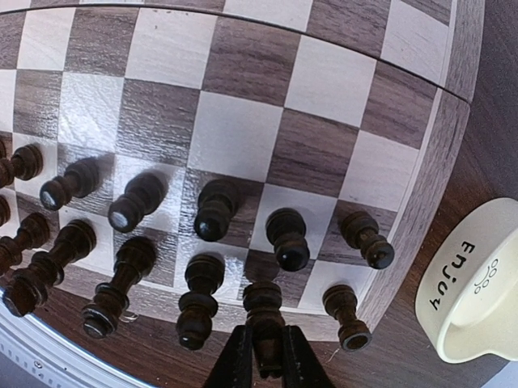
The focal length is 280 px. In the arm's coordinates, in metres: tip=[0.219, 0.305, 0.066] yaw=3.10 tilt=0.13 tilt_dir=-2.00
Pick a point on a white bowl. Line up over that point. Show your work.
White bowl: pixel (468, 278)
Spot straight below the gripper: (267, 338)
Gap right in the image ≈ 0.114 m
Gap up in the image ≈ -0.004 m
Image right, in the arm's axes = (cos(yaw), sin(yaw)) = (cos(3.10), sin(3.10)) = (-0.999, 0.042)
Image up, in the arm's axes = (-sin(yaw), cos(yaw)) = (-0.042, -0.999)
Move = gap right · image right + gap up · image up = 0.114 · (-0.999, 0.042) + (-0.004) · (-0.042, -0.999) = (-0.114, 0.009) m
Goal = tip + move = (0.219, 0.305) + (-0.114, 0.009) = (0.105, 0.314) m
Length of the move = √((-0.114)² + 0.009²) = 0.114 m
Lined up before moving (within 0.02 m)? 0.114 ≥ 0.02, so no
